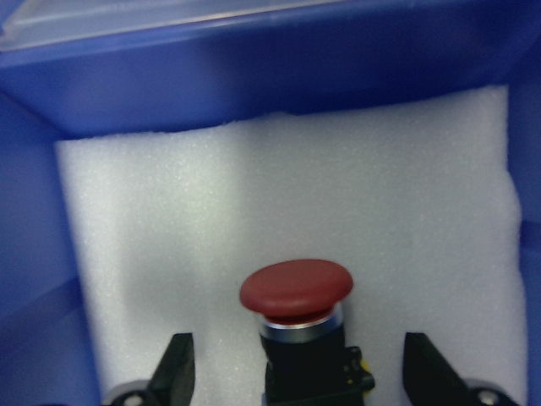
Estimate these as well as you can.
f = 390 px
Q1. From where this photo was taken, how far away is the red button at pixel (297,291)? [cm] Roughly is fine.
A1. It's about 12 centimeters away.

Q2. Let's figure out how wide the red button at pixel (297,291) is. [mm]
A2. Something like 36 millimeters.

